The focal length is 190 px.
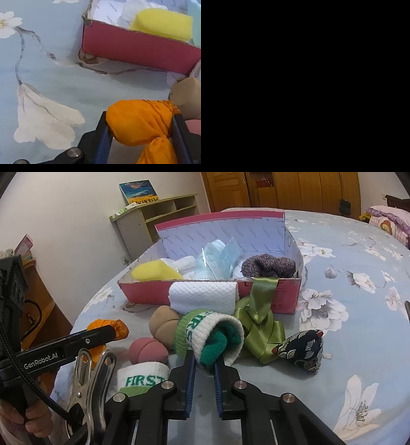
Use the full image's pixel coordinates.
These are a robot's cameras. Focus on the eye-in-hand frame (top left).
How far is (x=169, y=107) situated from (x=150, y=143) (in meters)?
0.029

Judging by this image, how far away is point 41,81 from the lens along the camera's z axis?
0.173 m

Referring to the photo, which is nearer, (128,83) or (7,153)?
(7,153)

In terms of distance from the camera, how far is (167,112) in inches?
4.26

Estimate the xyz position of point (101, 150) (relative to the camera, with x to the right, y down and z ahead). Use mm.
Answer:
(0, 34, 88)

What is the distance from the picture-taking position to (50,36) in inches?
8.26

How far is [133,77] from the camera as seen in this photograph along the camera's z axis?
0.637 ft

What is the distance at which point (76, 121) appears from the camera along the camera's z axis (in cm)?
15.6

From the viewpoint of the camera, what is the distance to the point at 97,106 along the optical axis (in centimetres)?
16.8

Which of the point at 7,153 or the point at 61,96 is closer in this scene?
the point at 7,153

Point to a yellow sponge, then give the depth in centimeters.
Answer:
(163, 20), 15.8 centimeters

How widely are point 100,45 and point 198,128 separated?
0.125m

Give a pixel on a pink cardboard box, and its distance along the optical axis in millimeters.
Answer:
(135, 48), 185 millimeters

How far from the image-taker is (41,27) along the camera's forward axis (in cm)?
21.8

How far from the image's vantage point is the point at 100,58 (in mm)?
204

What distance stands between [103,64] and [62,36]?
0.200ft

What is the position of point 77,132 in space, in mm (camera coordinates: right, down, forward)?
(-20, 42, 151)

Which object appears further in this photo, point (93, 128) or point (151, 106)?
point (93, 128)

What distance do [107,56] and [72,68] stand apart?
0.042 m
